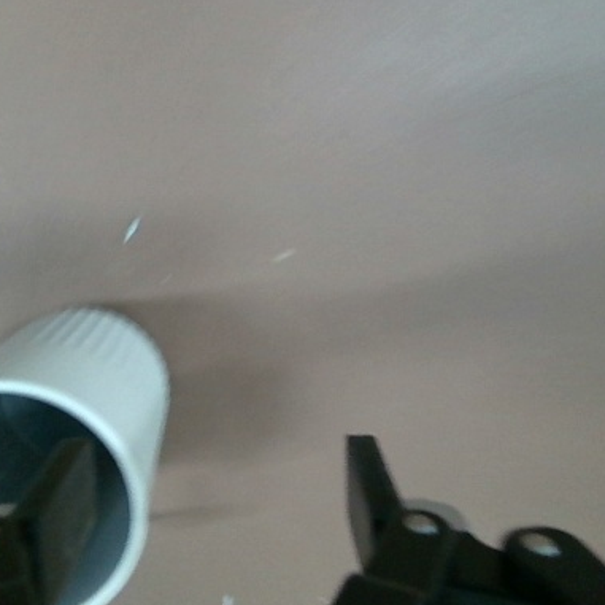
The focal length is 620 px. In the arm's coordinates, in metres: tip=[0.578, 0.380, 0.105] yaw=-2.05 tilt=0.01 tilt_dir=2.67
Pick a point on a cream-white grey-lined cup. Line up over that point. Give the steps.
Cream-white grey-lined cup: at (32, 450)
Where the gripper would land: (232, 341)
Offset right in the picture ≈ -0.085 m
Offset up in the picture ≈ -0.041 m
Picture right, in the arm's axes = (cos(yaw), sin(yaw)) = (cos(-2.05), sin(-2.05)) = (-0.461, -0.887)
Picture up, in the arm's axes = (-sin(yaw), cos(yaw)) = (0.887, -0.461)
Move = offset right · picture right + offset up · picture up = -0.085 · (-0.461, -0.887) + (-0.041) · (0.887, -0.461) = (0.003, 0.094) m
Goal = tip + move = (0.578, 0.380) + (0.003, 0.094) = (0.581, 0.474) m
Length of the move = √(0.003² + 0.094²) = 0.094 m
Already lined up (within 0.02 m)? 0.094 ≥ 0.02, so no
